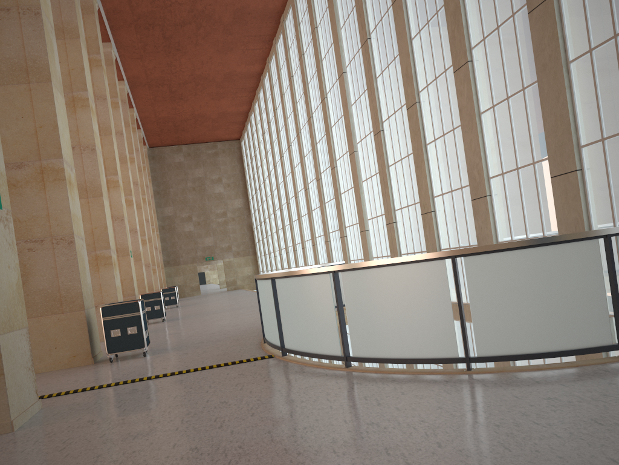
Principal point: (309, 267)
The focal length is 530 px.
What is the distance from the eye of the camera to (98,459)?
6098 mm

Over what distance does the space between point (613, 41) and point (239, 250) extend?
54.8 metres

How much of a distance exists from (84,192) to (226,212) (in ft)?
137

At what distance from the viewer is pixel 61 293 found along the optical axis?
14.3 m

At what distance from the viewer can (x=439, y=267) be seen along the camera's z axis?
25.6ft

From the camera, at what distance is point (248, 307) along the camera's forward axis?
94.1 ft

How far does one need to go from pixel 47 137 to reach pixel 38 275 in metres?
3.70

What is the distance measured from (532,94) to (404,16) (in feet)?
22.8

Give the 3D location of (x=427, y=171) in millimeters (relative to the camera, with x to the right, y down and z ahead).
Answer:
(3740, -3067, 17014)

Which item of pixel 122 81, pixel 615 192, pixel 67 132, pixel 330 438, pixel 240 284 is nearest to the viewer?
pixel 330 438

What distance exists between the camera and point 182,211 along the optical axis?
6126cm

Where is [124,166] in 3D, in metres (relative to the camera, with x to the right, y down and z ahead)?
(-11.62, -6.33, 33.65)

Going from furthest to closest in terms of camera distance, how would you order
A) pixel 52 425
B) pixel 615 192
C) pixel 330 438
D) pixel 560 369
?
pixel 615 192 > pixel 52 425 > pixel 560 369 > pixel 330 438

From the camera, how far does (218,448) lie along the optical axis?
19.3 ft

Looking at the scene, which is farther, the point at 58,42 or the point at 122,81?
the point at 122,81

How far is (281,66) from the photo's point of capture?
36.2 m

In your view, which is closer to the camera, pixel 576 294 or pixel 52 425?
pixel 576 294

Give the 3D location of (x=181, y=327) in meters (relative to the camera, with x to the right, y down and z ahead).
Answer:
(-5.28, 2.46, 22.10)

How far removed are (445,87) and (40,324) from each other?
12976 mm

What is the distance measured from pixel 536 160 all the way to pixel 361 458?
9340 millimetres

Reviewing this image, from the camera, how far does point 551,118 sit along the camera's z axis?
36.4 feet

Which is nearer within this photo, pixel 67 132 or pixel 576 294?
pixel 576 294

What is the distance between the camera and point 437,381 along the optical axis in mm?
7396
